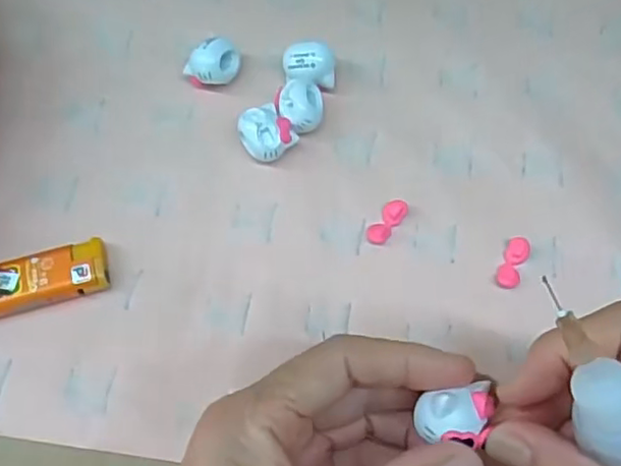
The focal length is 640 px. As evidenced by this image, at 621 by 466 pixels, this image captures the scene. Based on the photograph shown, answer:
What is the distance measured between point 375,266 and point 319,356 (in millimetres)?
93

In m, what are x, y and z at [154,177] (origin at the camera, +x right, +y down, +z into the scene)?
(-0.074, -0.026, 0.300)

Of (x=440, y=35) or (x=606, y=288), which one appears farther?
(x=440, y=35)

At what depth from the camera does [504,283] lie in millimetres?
278

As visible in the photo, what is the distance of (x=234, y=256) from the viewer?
0.930 feet

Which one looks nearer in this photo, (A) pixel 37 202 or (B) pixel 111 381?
(B) pixel 111 381

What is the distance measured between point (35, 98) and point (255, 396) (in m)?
0.205

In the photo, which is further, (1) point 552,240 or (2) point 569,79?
(2) point 569,79

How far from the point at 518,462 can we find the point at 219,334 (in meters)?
0.130

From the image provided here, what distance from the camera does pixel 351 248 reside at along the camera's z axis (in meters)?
0.286

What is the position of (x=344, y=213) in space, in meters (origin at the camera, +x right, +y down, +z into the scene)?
(0.016, -0.009, 0.292)

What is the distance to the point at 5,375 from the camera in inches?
10.36

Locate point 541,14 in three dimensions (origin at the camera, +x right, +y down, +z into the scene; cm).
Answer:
(12.0, -11.4, 33.1)

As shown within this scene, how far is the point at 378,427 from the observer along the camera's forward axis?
8.84 inches

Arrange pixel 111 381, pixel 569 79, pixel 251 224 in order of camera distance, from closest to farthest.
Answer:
pixel 111 381, pixel 251 224, pixel 569 79

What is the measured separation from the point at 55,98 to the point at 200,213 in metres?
0.096

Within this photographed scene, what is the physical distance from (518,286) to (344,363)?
11.6cm

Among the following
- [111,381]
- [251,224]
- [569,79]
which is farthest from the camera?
[569,79]

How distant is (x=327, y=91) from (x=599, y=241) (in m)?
0.144

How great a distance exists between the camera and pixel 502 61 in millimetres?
321

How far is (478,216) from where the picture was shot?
29.2cm

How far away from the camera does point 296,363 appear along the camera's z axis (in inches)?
7.71

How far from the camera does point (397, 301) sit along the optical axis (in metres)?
0.277
